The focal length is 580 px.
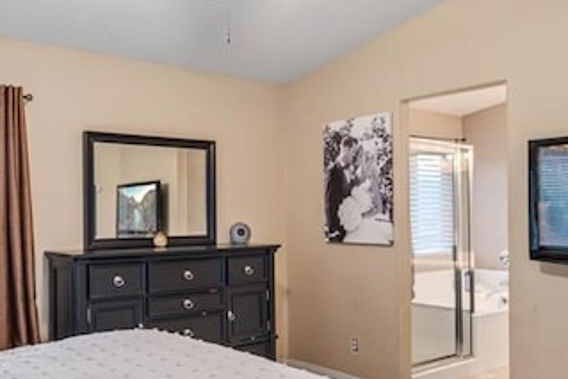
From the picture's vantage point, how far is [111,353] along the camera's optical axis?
2.08 metres

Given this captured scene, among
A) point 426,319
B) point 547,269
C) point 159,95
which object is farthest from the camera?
point 426,319

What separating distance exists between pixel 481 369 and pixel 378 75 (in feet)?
8.55

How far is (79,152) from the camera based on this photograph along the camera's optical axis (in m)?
3.68

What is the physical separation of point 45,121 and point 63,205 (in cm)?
53

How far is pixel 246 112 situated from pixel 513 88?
78.6 inches

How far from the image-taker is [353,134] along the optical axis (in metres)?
4.40

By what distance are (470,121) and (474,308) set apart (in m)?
2.07

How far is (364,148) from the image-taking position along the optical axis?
4.32 m

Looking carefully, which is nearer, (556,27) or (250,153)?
(556,27)

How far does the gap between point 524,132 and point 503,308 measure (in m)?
2.46

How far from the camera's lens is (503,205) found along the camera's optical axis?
6078mm

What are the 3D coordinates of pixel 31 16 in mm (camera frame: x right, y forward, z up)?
(-1423, 3233, 964)

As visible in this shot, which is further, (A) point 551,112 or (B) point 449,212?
(B) point 449,212

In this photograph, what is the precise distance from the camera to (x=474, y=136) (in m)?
6.26

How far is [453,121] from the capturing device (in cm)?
630

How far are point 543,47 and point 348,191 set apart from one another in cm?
159

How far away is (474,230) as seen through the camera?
249 inches

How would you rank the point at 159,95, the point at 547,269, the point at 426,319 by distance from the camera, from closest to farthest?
the point at 547,269
the point at 159,95
the point at 426,319

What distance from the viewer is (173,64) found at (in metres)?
4.20

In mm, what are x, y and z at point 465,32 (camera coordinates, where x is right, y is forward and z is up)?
(1094, 3762, 944)

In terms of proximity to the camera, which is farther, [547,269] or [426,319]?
[426,319]

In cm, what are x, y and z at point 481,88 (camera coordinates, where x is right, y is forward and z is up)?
(119, 372, 60)
